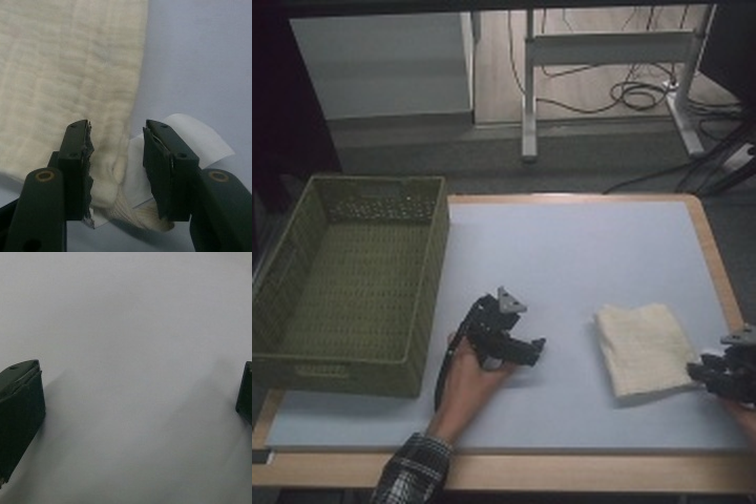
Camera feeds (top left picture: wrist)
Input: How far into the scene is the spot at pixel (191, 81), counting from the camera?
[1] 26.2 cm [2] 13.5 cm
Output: 2
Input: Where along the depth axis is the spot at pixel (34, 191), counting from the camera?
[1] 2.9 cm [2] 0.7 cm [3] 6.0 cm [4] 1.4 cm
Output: 3
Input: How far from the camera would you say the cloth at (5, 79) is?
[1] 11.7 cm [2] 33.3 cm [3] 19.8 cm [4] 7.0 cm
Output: 1
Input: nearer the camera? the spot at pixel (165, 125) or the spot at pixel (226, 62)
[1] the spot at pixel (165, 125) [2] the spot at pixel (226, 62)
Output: 1
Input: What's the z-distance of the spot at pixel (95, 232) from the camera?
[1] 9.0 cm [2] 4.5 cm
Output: 1
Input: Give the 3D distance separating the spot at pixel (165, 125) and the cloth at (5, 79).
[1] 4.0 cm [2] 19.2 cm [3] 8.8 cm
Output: 3
